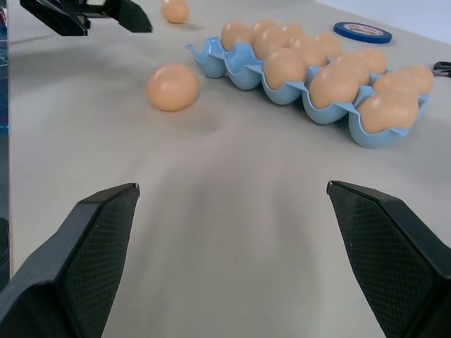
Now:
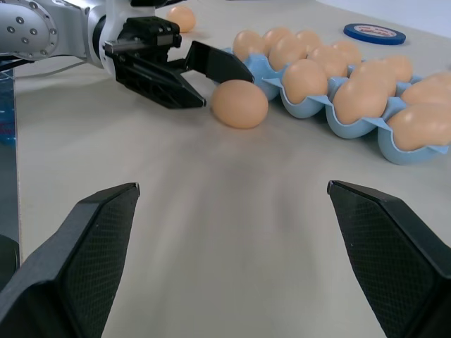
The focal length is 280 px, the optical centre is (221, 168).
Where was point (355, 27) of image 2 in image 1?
[345, 25]
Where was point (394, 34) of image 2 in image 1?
[382, 33]
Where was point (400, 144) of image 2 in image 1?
[367, 127]
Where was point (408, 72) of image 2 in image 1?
[382, 65]
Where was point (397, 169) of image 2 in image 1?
[365, 152]
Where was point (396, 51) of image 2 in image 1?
[378, 48]
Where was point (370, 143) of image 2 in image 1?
[342, 128]
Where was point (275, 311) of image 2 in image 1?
[236, 262]
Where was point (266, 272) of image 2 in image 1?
[231, 231]
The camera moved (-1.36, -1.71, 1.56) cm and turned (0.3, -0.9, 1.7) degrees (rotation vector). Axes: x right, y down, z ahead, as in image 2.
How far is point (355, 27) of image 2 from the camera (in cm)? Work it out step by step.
Same point in image 1: (345, 25)
Lens distortion: small
With the camera's turn undone = (345, 25) rotated by (-0.3, 0.9, -1.7) degrees = (346, 22)
Shift in x = 346 - 355 = -9 px, too small to triangulate
Depth by eye ≈ 56.1 cm
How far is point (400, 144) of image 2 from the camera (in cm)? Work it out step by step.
Same point in image 1: (367, 127)
Lens distortion: small
With the camera's turn undone = (367, 127) rotated by (-0.3, 0.9, -1.7) degrees = (371, 124)
Shift in x = 371 - 400 = -29 px
Pixels from centre = 371 - 221 = 150 px
Depth = (focal length * move right - pixels from centre * move ahead) / shift = (280 * (-1.36) - 150 * 1.56) / (-29) = (-380.8 - 234) / (-29) = -614.8 / (-29) = 21.2 cm
